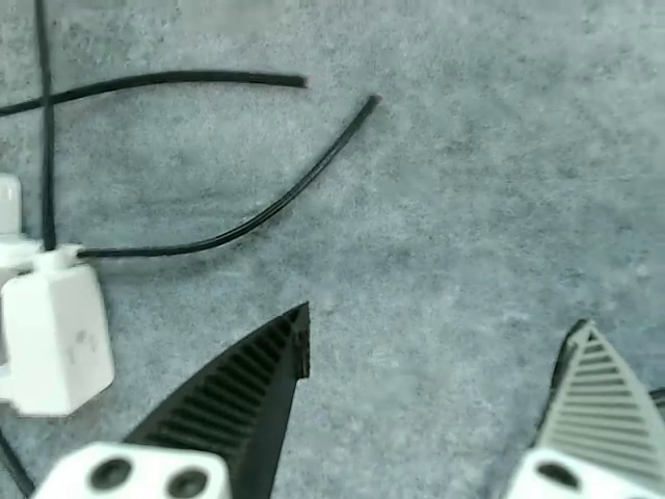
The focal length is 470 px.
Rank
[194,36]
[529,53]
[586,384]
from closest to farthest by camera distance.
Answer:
[586,384] → [529,53] → [194,36]

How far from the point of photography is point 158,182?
0.594ft

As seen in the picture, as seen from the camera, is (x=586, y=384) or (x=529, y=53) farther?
(x=529, y=53)

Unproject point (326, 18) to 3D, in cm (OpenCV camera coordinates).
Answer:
(-0.2, -8.1, 16.6)

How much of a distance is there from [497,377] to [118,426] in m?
0.145

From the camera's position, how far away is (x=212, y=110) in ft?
0.576

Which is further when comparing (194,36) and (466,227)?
(194,36)

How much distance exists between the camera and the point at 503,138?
0.154 metres

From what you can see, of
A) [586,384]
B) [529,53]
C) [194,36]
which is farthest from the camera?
[194,36]

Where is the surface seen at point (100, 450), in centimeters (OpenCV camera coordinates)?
(-3.7, 3.2, 7.5)

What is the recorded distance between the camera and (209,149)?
0.578 feet

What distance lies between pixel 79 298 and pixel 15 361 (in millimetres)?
28

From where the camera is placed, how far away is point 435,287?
159 mm

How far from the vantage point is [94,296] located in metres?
0.177

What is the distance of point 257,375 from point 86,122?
0.142 metres

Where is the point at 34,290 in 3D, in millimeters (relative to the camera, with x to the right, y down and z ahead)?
(-99, 14, 156)

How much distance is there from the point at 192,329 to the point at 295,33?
0.115m

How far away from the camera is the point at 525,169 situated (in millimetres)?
153

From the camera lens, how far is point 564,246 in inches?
5.91

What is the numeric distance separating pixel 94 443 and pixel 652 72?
23.9 cm

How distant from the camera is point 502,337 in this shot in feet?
0.508

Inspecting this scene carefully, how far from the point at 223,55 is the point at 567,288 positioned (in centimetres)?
14.5

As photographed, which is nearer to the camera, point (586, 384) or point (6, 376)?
point (586, 384)
